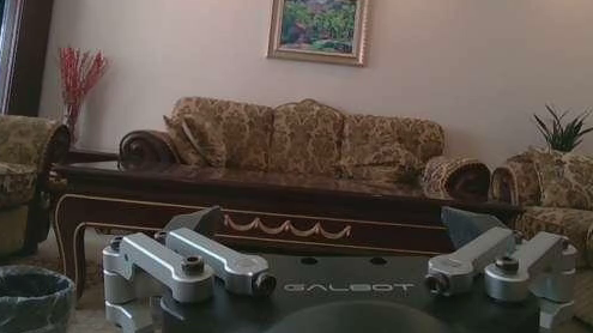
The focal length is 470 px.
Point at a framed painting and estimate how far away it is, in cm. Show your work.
Pixel: (318, 22)
Endpoints: (271, 19), (366, 28)
Size in pixels = sqrt((366 - 271)**2 + (28 - 19)**2) = 95 px
Real size ~ 76.5 cm
Depth = focal length * real size / size in pixels = 470 * 76.5 / 95 = 378.5 cm
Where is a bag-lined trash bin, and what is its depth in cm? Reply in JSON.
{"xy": [11, 327], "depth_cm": 98.8}
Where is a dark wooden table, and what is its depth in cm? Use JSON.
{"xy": [256, 206], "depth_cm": 163.8}
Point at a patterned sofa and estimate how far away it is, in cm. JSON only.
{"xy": [304, 139], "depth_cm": 337.9}
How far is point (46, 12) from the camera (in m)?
3.630
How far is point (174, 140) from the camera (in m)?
2.881
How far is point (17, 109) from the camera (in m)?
3.382
